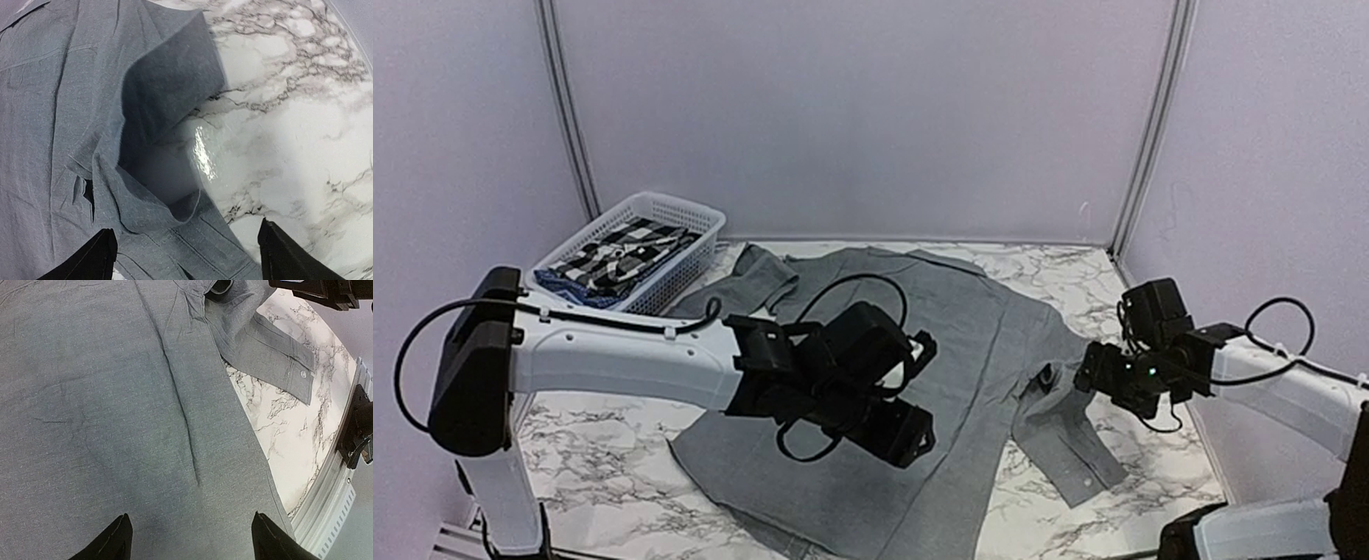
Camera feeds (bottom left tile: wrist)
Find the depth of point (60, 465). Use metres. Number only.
0.163
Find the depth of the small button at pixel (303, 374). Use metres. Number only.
0.273
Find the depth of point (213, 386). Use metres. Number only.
0.222
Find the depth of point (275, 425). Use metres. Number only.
0.237
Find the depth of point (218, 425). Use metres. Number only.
0.212
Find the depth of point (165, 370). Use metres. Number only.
0.210
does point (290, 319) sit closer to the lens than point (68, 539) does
No
